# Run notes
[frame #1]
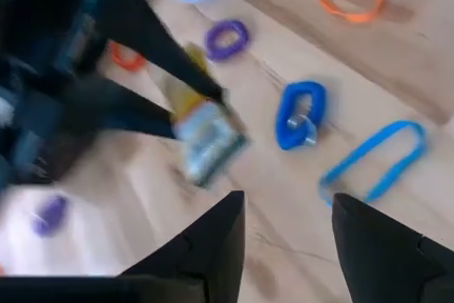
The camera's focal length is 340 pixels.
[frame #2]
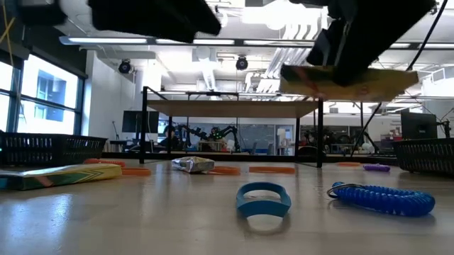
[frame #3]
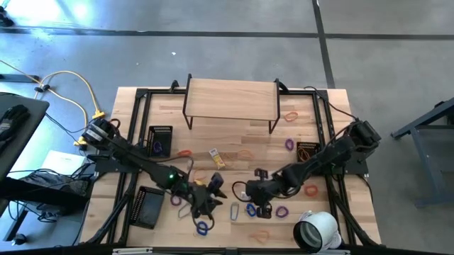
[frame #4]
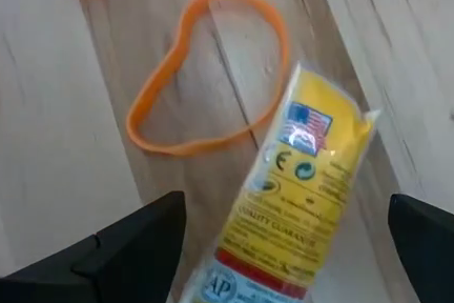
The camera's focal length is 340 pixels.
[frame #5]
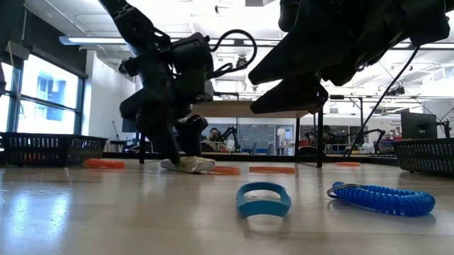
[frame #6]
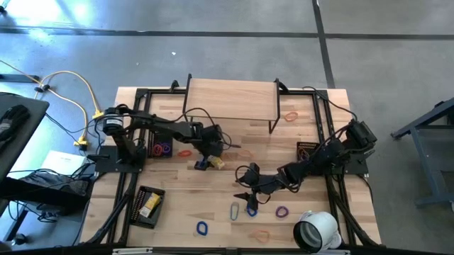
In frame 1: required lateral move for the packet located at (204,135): left
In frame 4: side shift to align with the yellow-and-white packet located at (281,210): left: 0.3 centimeters
